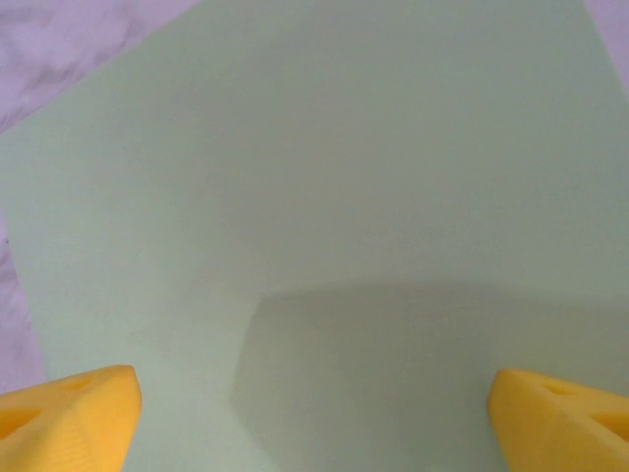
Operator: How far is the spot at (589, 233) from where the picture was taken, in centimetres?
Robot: 8.7 centimetres.
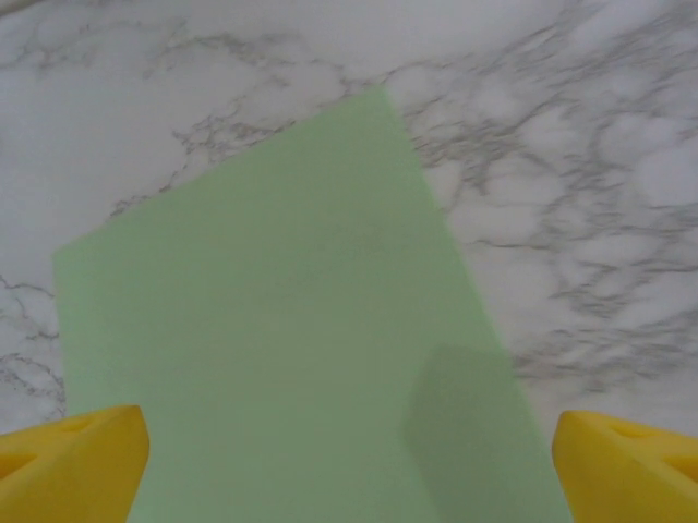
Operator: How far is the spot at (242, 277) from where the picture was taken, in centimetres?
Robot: 19.0 centimetres.
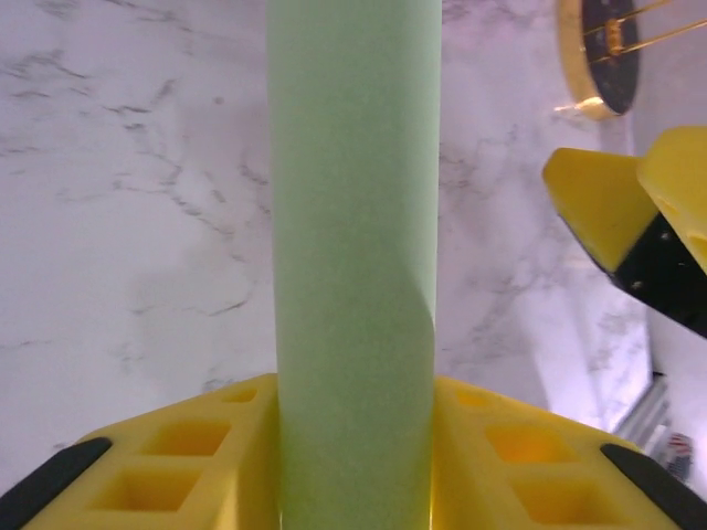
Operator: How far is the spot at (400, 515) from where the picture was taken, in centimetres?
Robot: 7.3 centimetres.
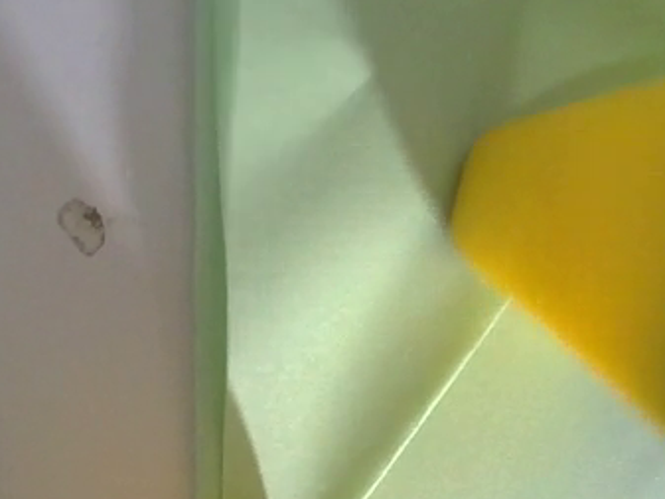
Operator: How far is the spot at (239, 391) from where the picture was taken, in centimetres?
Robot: 8.2 centimetres.
